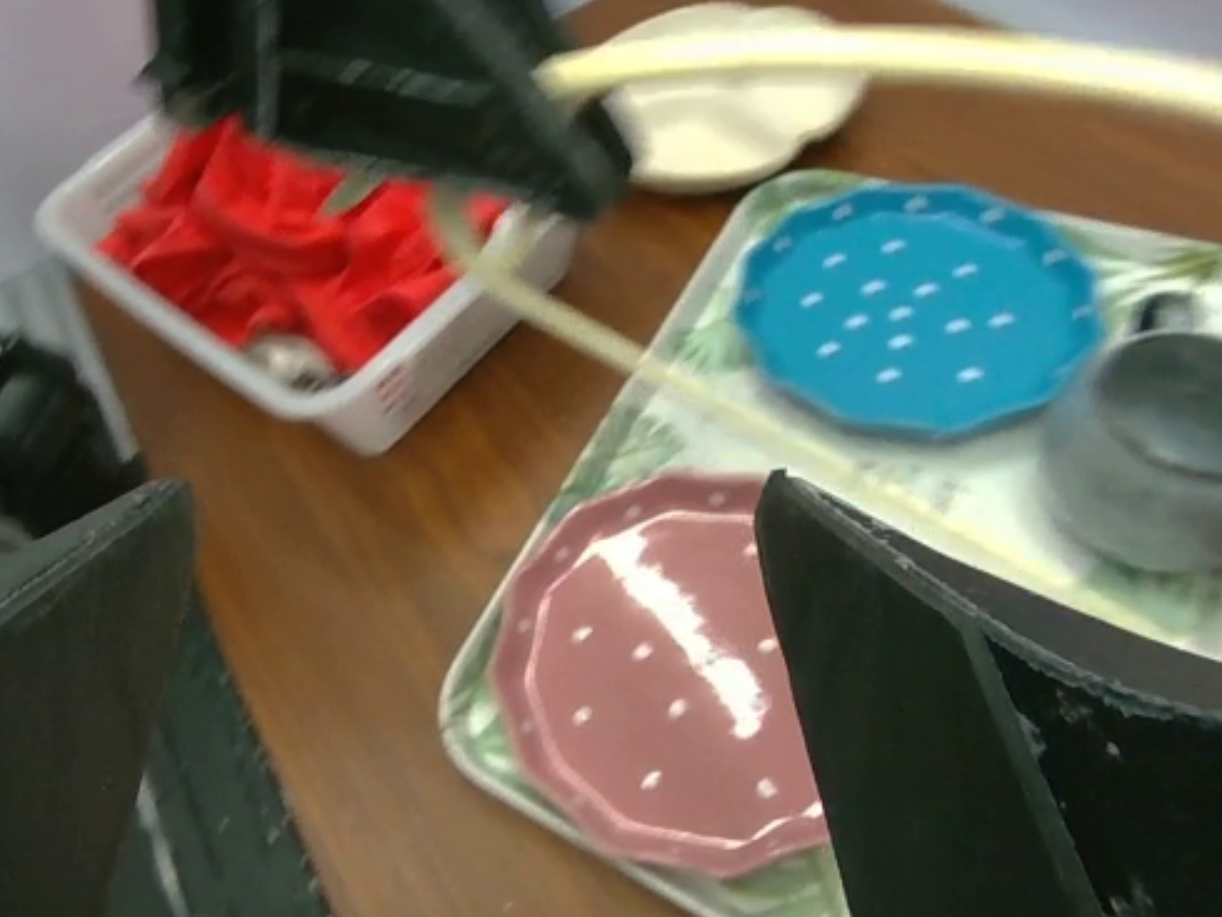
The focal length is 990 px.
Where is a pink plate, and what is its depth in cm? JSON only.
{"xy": [638, 665], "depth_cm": 47.4}
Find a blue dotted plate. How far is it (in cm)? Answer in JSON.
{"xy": [903, 308], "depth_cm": 57.1}
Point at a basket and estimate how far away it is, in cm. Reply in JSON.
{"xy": [393, 391], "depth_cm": 56.2}
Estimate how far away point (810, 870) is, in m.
0.410
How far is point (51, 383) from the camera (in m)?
0.546
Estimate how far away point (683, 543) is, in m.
0.508
